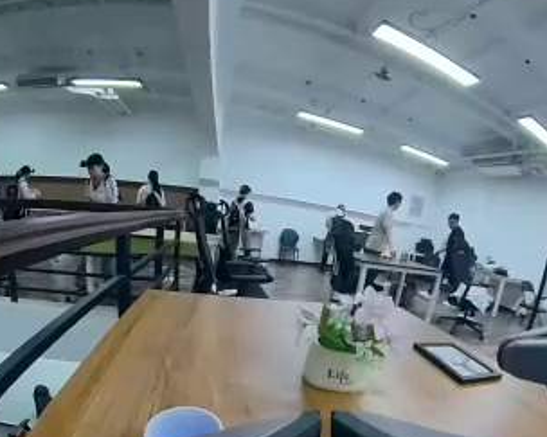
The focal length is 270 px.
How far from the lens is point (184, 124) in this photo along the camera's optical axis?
5.609 m

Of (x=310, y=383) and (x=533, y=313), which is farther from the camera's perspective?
(x=533, y=313)

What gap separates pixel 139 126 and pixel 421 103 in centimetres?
532.3

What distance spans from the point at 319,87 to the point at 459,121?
275.9 centimetres

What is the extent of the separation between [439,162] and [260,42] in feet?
15.066

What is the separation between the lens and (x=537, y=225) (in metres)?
3.890

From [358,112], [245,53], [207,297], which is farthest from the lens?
[358,112]

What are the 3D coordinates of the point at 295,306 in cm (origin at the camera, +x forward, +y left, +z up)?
(90.6, -7.4, -30.4)

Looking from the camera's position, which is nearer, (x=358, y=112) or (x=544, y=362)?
(x=544, y=362)

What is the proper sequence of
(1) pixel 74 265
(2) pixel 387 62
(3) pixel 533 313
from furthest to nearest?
(2) pixel 387 62 > (1) pixel 74 265 > (3) pixel 533 313

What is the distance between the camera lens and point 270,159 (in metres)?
5.993

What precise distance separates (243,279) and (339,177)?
4.589 metres

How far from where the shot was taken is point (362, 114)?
5491mm

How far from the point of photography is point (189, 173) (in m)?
5.673

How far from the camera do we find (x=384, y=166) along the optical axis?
6.216 meters

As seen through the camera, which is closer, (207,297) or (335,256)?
(207,297)

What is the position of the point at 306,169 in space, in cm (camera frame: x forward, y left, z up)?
(607.8, -71.5, 108.4)

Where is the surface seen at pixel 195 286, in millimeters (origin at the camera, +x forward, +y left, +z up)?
(1926, 577, -477)

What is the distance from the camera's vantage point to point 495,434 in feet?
0.854

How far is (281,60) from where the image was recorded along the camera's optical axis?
13.769ft

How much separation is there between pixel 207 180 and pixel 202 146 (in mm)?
703

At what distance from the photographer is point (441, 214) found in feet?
19.816

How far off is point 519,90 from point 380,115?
2.712 m
